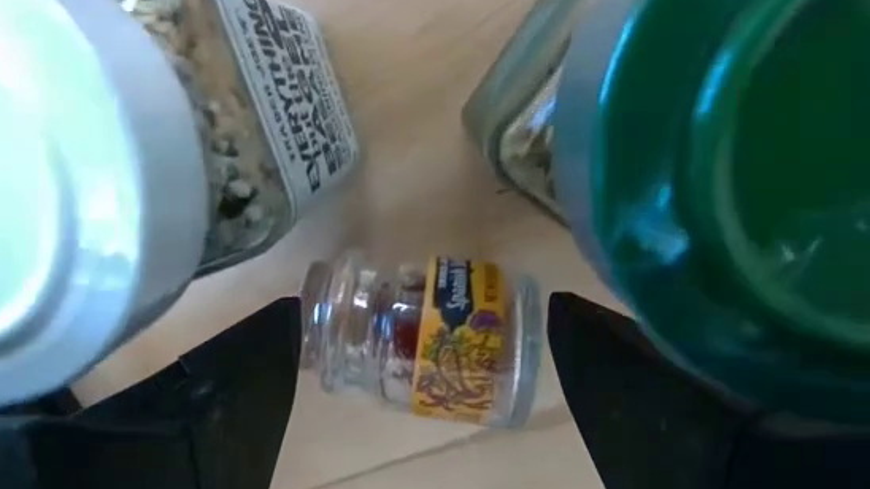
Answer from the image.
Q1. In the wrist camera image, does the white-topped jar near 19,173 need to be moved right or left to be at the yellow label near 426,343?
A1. Right

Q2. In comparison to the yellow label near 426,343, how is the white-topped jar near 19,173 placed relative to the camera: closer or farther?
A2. Closer

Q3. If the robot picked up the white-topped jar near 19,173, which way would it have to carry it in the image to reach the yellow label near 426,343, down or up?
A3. Down

